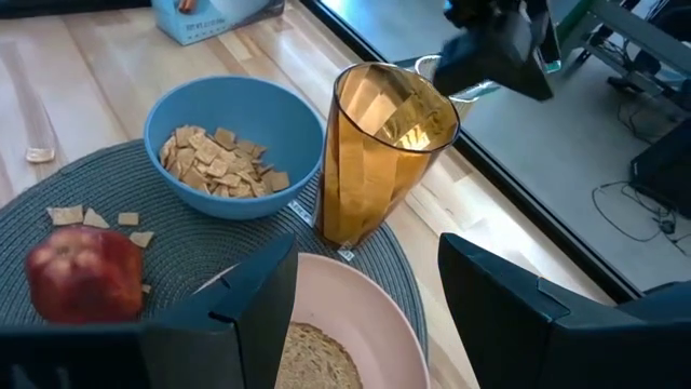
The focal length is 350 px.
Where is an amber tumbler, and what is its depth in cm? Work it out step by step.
Position in the image: (392, 128)
Edges: (317, 199), (423, 77)
Size in pixels = sqrt((423 - 317)**2 + (199 - 77)**2) = 162 px
True size ~ 13.0 cm
Distance from the camera = focal length * true size / size in pixels = 350 * 13.0 / 162 = 28.1 cm
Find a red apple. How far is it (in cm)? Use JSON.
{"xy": [82, 269], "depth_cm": 20.3}
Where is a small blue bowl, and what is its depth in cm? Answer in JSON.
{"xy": [243, 104], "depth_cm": 35.9}
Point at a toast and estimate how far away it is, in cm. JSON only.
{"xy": [317, 366], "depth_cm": 27.0}
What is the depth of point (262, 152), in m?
0.376
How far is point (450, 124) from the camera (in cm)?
24.6
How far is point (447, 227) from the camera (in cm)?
39.6
